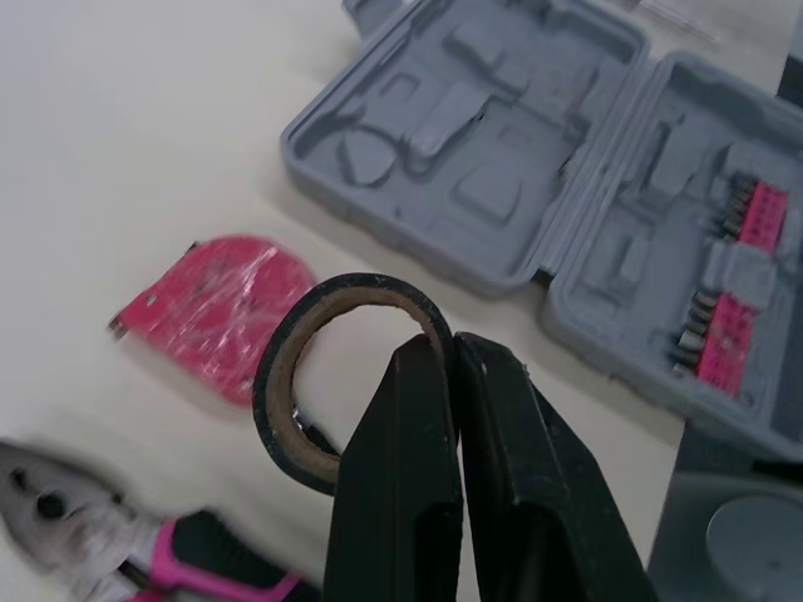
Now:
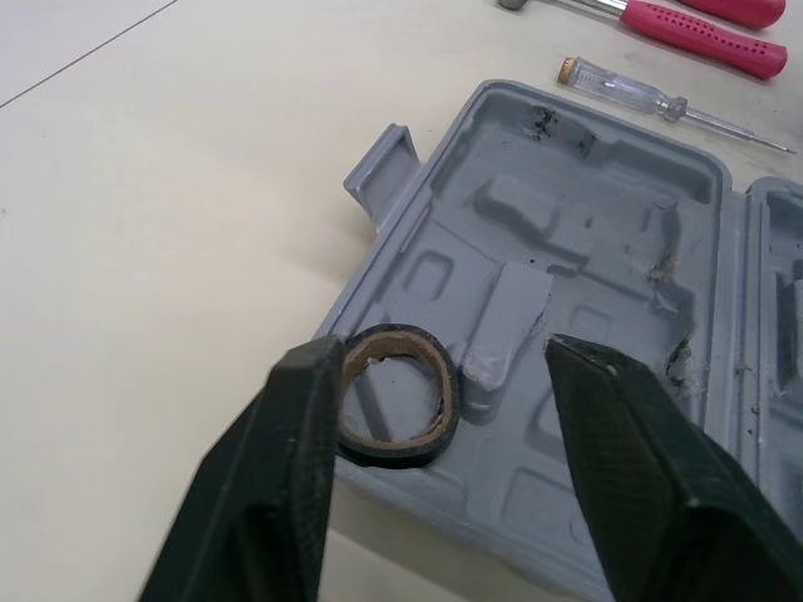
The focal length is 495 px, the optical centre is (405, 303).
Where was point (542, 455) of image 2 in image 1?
[458, 207]
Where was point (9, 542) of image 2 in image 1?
[108, 206]
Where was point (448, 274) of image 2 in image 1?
[413, 91]
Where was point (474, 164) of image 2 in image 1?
[451, 17]
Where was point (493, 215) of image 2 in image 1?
[455, 51]
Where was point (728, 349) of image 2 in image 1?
[601, 156]
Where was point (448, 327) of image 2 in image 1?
[407, 122]
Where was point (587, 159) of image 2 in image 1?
[545, 25]
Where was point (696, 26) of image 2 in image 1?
out of view
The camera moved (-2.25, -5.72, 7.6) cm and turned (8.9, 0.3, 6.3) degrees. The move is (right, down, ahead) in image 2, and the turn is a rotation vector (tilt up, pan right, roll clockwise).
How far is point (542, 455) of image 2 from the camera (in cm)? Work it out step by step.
Match in image 1: (458, 207)
Lens distortion: small
With the camera's turn undone = (458, 207) rotated by (-8.9, -0.3, -6.3) degrees = (448, 280)
Shift in y = 280 - 455 = -175 px
Pixels from centre = 280 - 303 = -23 px
Depth = (focal length * move down - pixels from centre * move ahead) / shift = (495 * (-5.72) - (-23) * 7.6) / (-175) = (-2831.4 - (-174.8)) / (-175) = -2656.6 / (-175) = 15.2 cm
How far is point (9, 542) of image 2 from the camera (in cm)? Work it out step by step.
Match in image 1: (108, 206)
Lens distortion: small
With the camera's turn undone = (108, 206) rotated by (-8.9, -0.3, -6.3) degrees = (104, 317)
Shift in y = 317 - 542 = -225 px
Pixels from centre = 317 - 303 = 14 px
Depth = (focal length * move down - pixels from centre * move ahead) / shift = (495 * (-5.72) - 14 * 7.6) / (-225) = (-2831.4 - 106.4) / (-225) = -2937.8 / (-225) = 13.1 cm
